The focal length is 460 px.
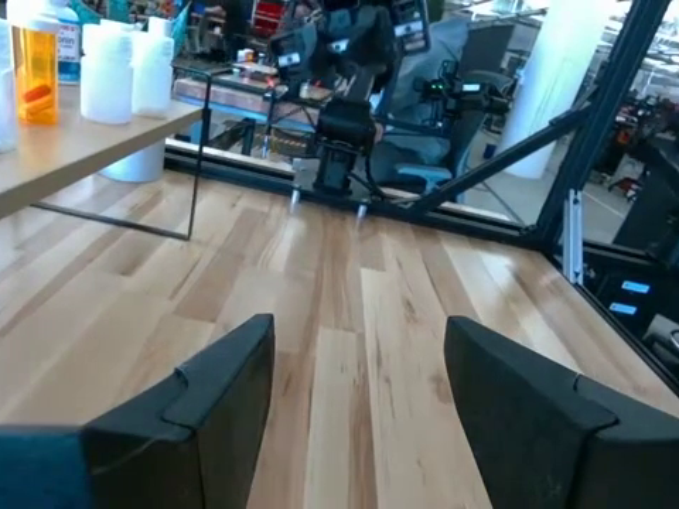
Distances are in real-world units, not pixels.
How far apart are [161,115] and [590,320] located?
538 mm

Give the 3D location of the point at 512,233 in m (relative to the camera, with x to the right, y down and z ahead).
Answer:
(0.286, -0.034, 0.765)

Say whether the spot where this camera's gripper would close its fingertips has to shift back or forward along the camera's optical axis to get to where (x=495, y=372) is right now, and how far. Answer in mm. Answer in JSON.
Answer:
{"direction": "back", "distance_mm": 28}

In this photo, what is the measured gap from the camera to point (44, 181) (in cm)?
21.6

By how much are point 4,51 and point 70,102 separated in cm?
14.7

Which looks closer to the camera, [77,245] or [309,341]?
[309,341]

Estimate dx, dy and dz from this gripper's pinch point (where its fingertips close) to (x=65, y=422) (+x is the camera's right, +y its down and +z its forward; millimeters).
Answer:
(-170, 80, 156)

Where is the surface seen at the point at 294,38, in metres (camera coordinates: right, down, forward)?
(-0.054, -0.260, 0.550)

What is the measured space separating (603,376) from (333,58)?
46.1 centimetres

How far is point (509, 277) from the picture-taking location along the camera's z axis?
0.640 metres

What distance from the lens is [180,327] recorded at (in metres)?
0.373

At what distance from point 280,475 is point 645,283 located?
0.754 meters

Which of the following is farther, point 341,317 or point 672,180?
point 672,180

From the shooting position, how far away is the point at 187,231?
53.7cm

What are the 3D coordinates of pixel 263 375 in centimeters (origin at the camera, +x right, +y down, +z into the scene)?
(-1.5, 2.4, 9.0)

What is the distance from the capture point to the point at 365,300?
0.487 metres

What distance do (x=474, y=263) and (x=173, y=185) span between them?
1.468 ft

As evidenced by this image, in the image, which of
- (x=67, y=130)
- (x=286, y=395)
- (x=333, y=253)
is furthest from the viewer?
(x=333, y=253)

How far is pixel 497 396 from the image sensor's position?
0.269ft

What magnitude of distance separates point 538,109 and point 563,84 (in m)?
0.259

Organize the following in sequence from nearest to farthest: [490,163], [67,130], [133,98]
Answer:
[67,130] → [133,98] → [490,163]

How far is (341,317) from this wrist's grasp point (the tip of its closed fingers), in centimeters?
33.9

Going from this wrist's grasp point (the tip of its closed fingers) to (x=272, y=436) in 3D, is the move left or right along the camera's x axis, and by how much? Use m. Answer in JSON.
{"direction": "left", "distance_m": 0.051}

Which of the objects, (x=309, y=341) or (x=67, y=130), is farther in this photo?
(x=309, y=341)

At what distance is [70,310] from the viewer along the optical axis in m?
0.358

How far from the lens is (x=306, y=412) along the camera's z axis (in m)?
0.322

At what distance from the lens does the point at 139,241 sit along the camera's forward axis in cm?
48.7
